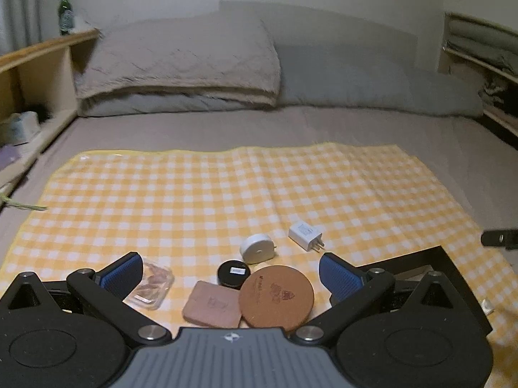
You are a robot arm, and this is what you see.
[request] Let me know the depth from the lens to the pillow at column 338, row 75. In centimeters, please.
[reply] 96.9 cm
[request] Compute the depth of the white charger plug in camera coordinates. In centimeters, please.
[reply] 42.5 cm
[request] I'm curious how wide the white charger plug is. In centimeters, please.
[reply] 4.0 cm
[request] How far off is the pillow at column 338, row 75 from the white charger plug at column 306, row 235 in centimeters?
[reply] 83.8 cm
